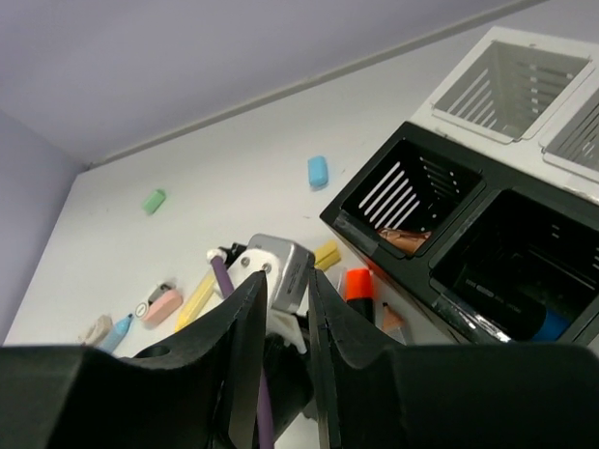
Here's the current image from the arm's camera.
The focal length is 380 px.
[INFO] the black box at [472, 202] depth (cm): 24.7
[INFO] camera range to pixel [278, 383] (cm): 24.3
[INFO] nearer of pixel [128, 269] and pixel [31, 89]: pixel [128, 269]
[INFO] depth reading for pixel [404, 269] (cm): 24.8
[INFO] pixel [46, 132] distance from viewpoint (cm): 84.7
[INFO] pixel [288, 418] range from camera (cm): 25.1
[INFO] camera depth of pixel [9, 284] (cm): 75.7
